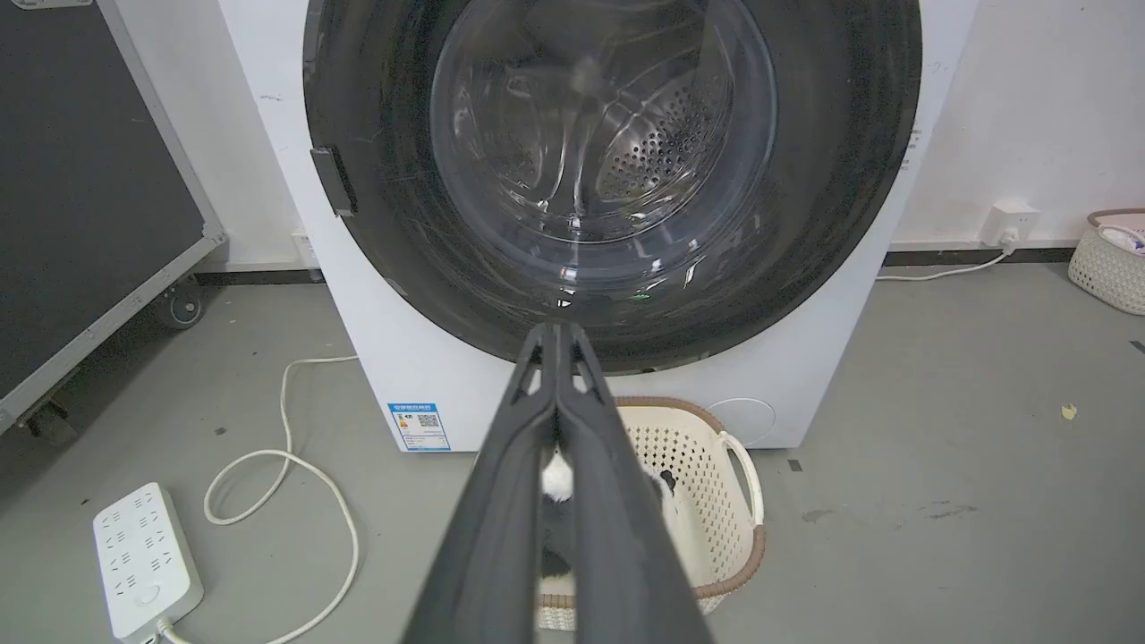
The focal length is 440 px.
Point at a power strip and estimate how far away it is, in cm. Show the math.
Location: (144, 559)
Edges: (101, 579), (188, 547)
Span in the image = sqrt((188 - 101)^2 + (579 - 547)^2) = 93 px
Actual span: about 11.5 cm
Distance = focal length * actual span / span in the image = 440 * 11.5 / 93 = 54.4 cm
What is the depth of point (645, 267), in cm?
48.3
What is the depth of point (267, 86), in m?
0.364
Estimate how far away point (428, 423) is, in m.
0.627
